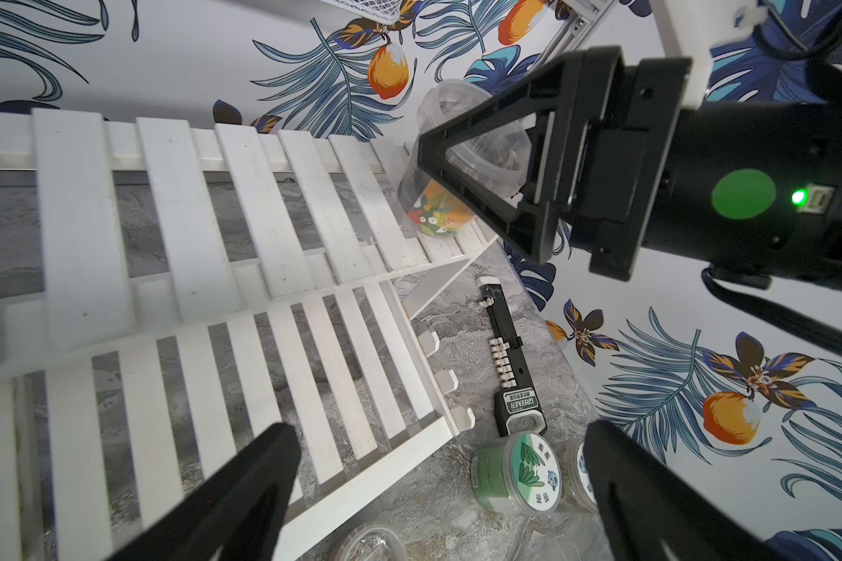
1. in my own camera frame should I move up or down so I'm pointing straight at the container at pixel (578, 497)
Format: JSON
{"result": "down"}
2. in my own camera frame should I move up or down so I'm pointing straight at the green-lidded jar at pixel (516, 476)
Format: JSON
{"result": "down"}
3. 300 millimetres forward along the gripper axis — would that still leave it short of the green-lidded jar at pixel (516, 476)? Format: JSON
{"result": false}
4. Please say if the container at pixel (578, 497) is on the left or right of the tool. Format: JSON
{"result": "right"}
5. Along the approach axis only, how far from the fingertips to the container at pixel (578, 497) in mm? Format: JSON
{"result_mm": 179}
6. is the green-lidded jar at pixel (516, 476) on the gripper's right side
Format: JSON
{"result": true}
